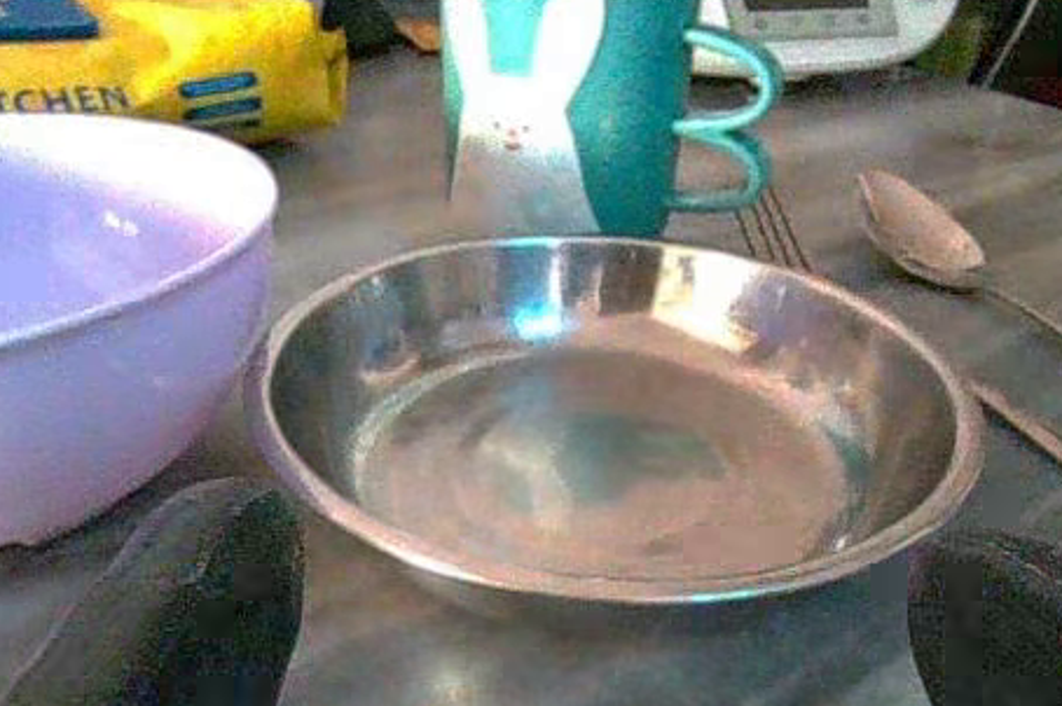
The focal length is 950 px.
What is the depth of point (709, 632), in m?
0.181
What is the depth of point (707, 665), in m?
0.176
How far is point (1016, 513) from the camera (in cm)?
21.8
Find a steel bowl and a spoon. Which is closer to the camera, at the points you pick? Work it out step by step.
Steel bowl: pixel (576, 419), depth ≈ 23.8 cm
Spoon: pixel (911, 225), depth ≈ 34.4 cm
Compare the depths: 23.8 < 34.4
Answer: steel bowl
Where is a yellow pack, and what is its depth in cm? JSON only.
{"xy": [239, 66], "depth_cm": 37.4}
